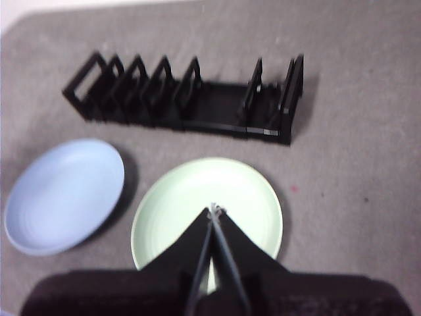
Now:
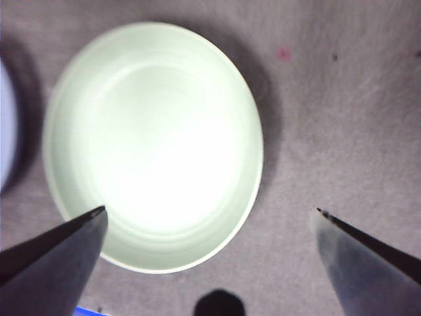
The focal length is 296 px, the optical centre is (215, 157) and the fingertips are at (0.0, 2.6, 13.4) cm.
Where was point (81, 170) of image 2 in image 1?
[150, 233]
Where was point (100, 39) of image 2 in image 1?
[189, 163]
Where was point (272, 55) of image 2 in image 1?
[288, 188]
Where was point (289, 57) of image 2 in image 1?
[297, 191]
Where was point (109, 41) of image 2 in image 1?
[195, 165]
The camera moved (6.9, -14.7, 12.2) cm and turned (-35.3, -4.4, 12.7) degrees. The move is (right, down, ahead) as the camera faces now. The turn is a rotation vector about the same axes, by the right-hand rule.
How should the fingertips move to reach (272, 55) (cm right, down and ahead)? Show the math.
Same point in image 1: (288, 188)
Lens distortion: small
Without the rotation = (288, 188) rotated by (35.3, 4.4, -12.7) degrees = (310, -34)
Parallax in y = -34 − 55 = -89 px
Pixels from centre = -34 − 157 = -191 px
Depth = (focal length × move down − pixels from centre × move ahead) / parallax = (296 × (-14.7) − (-191) × 12.2) / (-89) = (-4351.2 − (-2330.2)) / (-89) = -2021 / (-89) = 22.7 cm
Right of the camera = (x − centre x) × depth / focal length = (272 − 215) × 22.7 / 296 = 4.4 cm
Down from the camera = (y − centre y) × depth / focal length = (55 − 157) × 22.7 / 296 = -7.8 cm
From the fingertips = (right, down, depth) − fingertips = (4.4, -7.8, 22.7) − (0.0, 2.6, 13.4) = (4.4, -10.4, 9.3) cm
Is that point where the fingertips would close? no
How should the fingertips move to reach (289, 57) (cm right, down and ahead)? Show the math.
Same point in image 1: (297, 191)
Lens distortion: small
Without the rotation = (297, 191) rotated by (35.3, 4.4, -12.7) degrees = (321, -33)
Parallax in y = -33 − 57 = -90 px
Pixels from centre = -33 − 157 = -190 px
Depth = (focal length × move down − pixels from centre × move ahead) / parallax = (296 × (-14.7) − (-190) × 12.2) / (-90) = (-4351.2 − (-2318)) / (-90) = -2033.2 / (-90) = 22.6 cm
Right of the camera = (x − centre x) × depth / focal length = (289 − 215) × 22.6 / 296 = 5.7 cm
Down from the camera = (y − centre y) × depth / focal length = (57 − 157) × 22.6 / 296 = -7.6 cm
From the fingertips = (right, down, depth) − fingertips = (5.7, -7.6, 22.6) − (0.0, 2.6, 13.4) = (5.7, -10.2, 9.2) cm
Is that point where the fingertips would close? no
